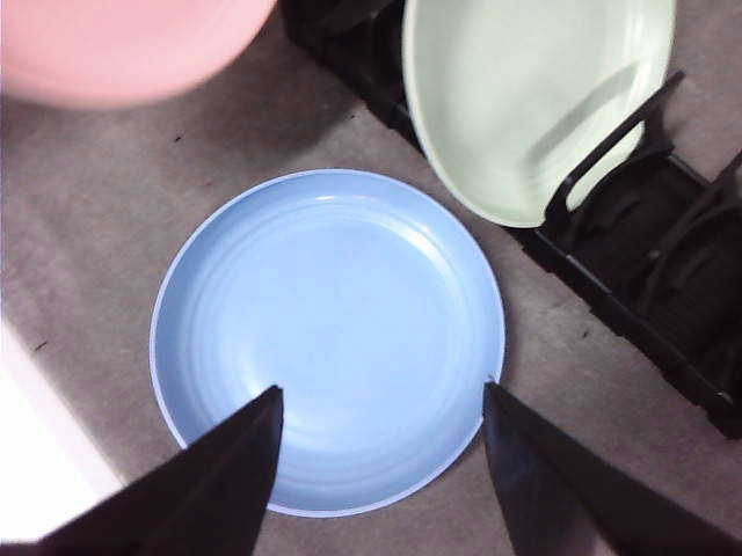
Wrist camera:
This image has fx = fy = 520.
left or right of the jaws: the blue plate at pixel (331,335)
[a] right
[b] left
[b]
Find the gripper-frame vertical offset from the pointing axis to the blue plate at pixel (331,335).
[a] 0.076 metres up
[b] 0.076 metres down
[b]
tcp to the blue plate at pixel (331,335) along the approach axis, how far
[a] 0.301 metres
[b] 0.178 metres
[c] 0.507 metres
[b]
